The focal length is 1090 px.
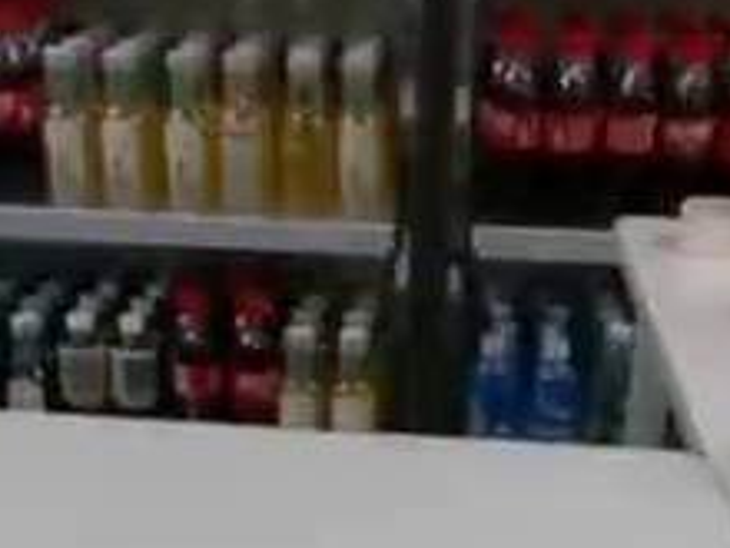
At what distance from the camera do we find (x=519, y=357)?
4.644ft

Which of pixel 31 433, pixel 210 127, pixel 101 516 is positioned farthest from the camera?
pixel 210 127

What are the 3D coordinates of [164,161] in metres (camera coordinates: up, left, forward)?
(0.134, 0.242, 1.375)

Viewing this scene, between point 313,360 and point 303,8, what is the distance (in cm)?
53.3

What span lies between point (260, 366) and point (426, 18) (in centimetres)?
49.4

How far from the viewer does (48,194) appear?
1.390 m

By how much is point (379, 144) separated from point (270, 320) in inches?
10.46

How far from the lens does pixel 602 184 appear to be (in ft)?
4.460

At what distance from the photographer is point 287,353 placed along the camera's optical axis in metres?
1.404

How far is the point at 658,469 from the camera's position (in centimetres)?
58.5

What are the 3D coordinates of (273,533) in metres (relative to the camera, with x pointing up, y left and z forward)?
(-0.125, 0.043, 0.519)

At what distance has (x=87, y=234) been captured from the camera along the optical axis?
1360 millimetres

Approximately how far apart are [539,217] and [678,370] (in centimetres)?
59.7

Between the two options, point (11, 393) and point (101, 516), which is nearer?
point (101, 516)

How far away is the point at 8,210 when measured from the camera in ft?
4.452

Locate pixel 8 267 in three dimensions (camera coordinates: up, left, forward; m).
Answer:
(0.005, 0.509, 1.613)

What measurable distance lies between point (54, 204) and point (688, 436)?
3.068 feet

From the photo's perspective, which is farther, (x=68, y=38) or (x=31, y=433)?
(x=68, y=38)

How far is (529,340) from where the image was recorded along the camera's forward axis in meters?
1.453

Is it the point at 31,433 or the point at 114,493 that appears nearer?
the point at 114,493

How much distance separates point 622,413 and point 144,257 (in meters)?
0.716

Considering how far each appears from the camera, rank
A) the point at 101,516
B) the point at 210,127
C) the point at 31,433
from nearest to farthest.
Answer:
1. the point at 101,516
2. the point at 31,433
3. the point at 210,127

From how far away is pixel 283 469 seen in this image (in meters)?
0.578
